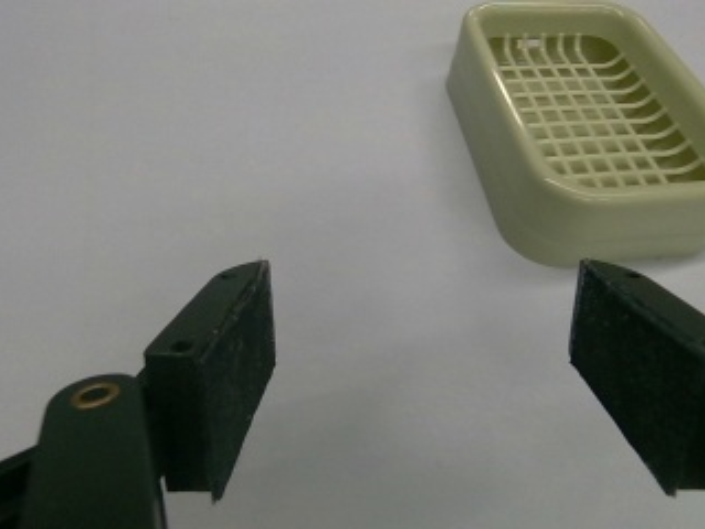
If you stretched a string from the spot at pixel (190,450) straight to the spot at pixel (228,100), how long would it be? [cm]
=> The distance is about 17.9 cm.
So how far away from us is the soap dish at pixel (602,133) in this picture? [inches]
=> 7.5 in.
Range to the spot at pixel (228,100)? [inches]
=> Maybe 8.5 in.
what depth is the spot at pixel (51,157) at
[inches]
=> It's roughly 7.6 in from the lens.
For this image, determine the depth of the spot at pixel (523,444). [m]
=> I'd say 0.131 m.
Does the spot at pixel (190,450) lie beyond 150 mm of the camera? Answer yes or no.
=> No.
